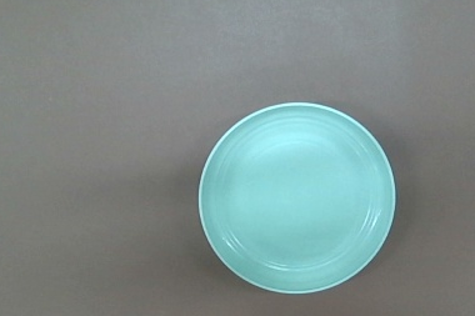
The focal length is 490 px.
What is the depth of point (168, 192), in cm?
51.3
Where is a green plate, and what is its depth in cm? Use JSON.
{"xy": [296, 190], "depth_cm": 50.7}
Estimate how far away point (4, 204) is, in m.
0.517
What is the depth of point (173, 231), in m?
0.524
